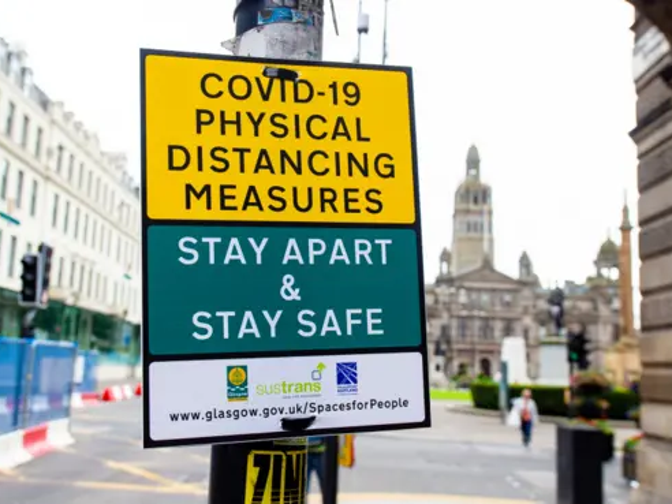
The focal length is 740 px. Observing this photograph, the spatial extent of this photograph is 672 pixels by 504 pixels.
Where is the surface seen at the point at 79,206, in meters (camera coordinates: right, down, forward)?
(-15.58, -2.74, 44.38)

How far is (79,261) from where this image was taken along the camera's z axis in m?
45.2

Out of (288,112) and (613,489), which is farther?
(613,489)

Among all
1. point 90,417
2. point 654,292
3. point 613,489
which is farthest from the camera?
point 90,417

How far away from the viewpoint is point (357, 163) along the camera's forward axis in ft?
8.15

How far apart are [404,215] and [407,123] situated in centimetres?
34

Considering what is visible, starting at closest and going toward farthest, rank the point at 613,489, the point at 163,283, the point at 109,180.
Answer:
the point at 163,283 < the point at 613,489 < the point at 109,180

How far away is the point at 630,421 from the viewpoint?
104 feet

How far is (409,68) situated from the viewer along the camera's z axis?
2.63m

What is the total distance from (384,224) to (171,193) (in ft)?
2.32

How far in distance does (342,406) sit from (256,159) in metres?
0.83

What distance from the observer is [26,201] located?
121 feet

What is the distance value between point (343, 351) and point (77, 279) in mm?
45389

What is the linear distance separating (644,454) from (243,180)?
31.8 ft

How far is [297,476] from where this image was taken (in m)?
2.34

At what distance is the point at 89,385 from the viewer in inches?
1294

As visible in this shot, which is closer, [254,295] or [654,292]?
[254,295]

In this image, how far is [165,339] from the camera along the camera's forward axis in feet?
7.15

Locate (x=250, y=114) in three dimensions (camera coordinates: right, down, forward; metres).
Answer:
(-0.28, -0.45, 2.42)

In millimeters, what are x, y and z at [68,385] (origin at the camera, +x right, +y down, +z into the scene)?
(-6340, 3177, 17320)

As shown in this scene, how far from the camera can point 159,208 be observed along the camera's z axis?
225 cm

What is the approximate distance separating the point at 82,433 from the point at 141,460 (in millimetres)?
5258

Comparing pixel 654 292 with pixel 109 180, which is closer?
pixel 654 292
